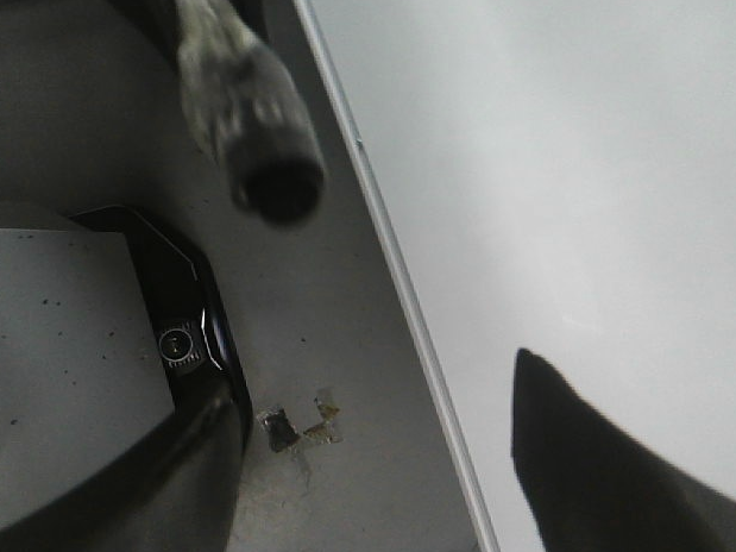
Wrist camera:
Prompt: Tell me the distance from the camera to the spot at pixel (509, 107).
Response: Depth: 34.6 cm.

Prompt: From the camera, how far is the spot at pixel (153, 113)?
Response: Somewhere near 110.8 cm.

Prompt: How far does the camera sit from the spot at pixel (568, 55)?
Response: About 31.3 cm from the camera.

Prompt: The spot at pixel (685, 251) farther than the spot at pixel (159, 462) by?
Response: It's 20.6 cm farther away.

